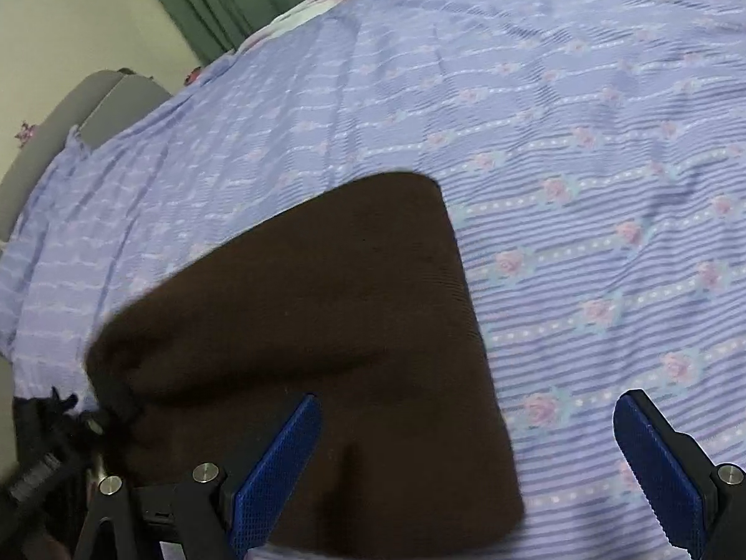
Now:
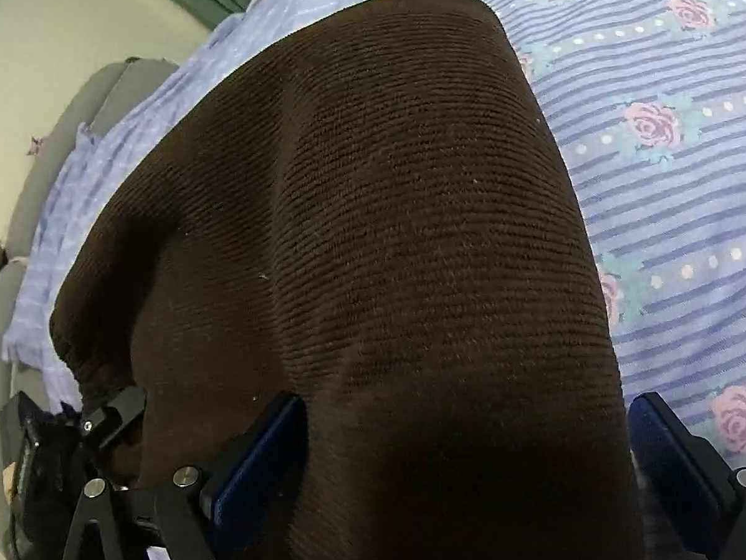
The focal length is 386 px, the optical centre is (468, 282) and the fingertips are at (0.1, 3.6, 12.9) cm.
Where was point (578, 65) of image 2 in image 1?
[479, 225]
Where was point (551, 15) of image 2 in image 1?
[473, 183]
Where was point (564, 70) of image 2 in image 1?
[471, 226]
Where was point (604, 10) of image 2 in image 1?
[503, 185]
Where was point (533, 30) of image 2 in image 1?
[460, 194]
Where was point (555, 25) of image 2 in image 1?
[473, 192]
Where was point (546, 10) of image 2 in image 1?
[471, 178]
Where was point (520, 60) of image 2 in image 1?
[449, 215]
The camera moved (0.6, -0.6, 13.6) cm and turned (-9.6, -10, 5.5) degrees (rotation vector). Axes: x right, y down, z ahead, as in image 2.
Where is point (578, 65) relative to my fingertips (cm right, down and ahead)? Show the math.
Match in image 1: (479, 225)
Lens distortion: too large to triangulate
Depth by eye ≈ 13.6 cm
Right of the camera ≈ 4.5 cm
Down from the camera ≈ -8.9 cm
Offset = (right, down, depth) - fingertips = (4.5, -8.9, 13.6) - (0.1, 3.6, 12.9) = (4.4, -12.5, 0.7) cm
Would closing now pinch that exact spot? no
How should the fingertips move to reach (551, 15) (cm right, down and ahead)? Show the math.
Match in image 1: (473, 183)
Lens distortion: too large to triangulate
Depth by eye ≈ 15.2 cm
Right of the camera ≈ 4.1 cm
Down from the camera ≈ -13.1 cm
Offset = (right, down, depth) - fingertips = (4.1, -13.1, 15.2) - (0.1, 3.6, 12.9) = (4.0, -16.7, 2.3) cm
Would closing now pinch that exact spot? no
